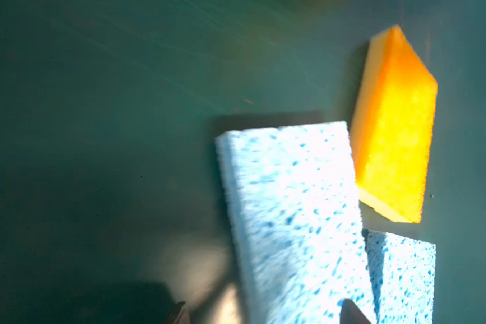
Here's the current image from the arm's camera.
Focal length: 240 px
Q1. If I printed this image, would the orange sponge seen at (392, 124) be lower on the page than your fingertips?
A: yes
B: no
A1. B: no

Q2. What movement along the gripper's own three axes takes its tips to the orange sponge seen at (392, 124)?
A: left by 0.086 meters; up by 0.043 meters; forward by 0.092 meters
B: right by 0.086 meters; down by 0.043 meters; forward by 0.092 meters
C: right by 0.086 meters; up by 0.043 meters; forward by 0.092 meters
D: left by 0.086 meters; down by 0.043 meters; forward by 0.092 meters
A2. C: right by 0.086 meters; up by 0.043 meters; forward by 0.092 meters

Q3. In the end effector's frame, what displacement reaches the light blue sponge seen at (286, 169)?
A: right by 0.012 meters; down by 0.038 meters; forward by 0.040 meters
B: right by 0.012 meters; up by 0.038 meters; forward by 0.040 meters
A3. B: right by 0.012 meters; up by 0.038 meters; forward by 0.040 meters

